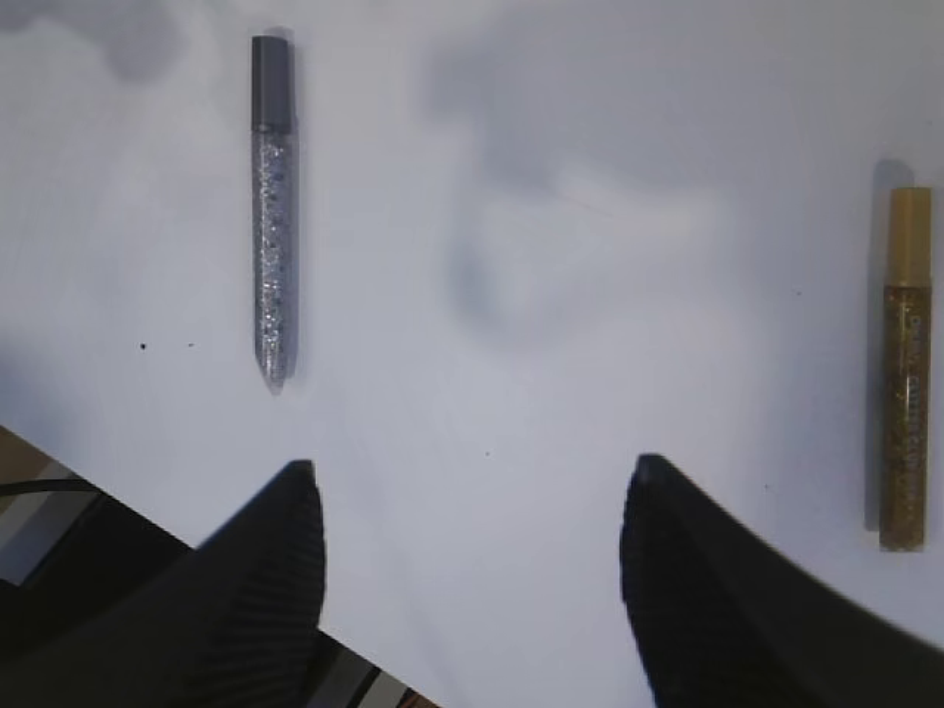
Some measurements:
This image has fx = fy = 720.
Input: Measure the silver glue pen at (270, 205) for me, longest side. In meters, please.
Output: Roughly 0.129 m
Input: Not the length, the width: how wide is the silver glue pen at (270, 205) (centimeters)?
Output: Roughly 1.6 cm
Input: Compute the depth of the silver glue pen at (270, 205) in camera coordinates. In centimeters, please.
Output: Roughly 26.3 cm
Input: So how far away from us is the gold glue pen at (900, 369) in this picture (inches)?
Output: Roughly 9.6 in
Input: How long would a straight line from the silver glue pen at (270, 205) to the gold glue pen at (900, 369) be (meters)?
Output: Roughly 0.225 m
